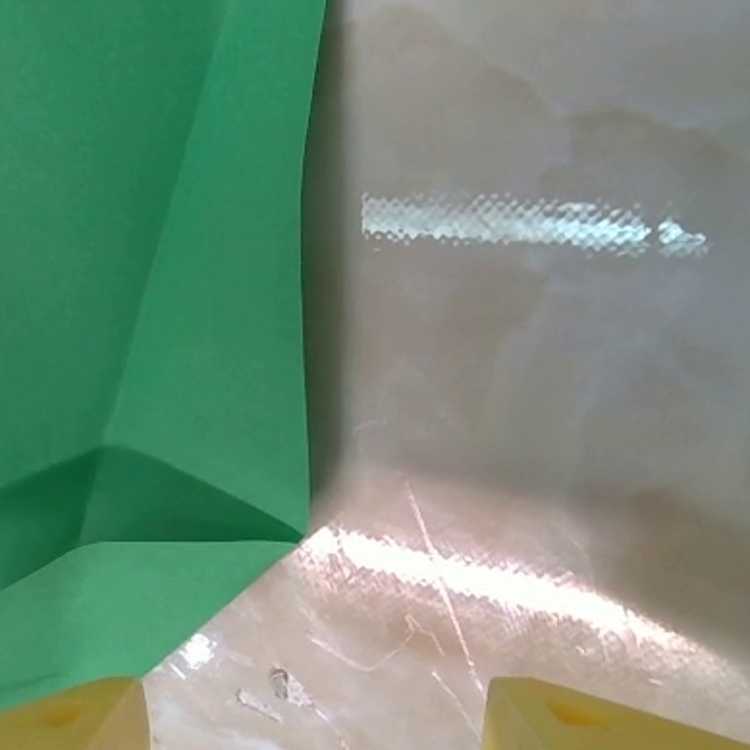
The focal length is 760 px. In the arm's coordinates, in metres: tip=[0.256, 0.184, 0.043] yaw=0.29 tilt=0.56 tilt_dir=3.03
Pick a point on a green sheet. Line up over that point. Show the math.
Green sheet: at (101, 506)
Spot straight below the gripper: (421, 603)
Error right in the picture: about -0.069 m
Error up in the picture: about 0.005 m
Picture right, in the arm's axes = (cos(yaw), sin(yaw)) = (cos(0.29), sin(0.29)) = (0.958, 0.286)
Picture up, in the arm's axes = (-sin(yaw), cos(yaw)) = (-0.286, 0.958)
Move = error right * picture right + error up * picture up = -0.069 * (0.958, 0.286) + 0.005 * (-0.286, 0.958) = (-0.068, -0.015) m
Target = tip + move = (0.256, 0.184) + (-0.068, -0.015) = (0.188, 0.169) m
Distance to move = sqrt((-0.068)^2 + (-0.015)^2) = 0.070 m
Lined up already (within 0.02 m)? 0.070 >= 0.02, so no
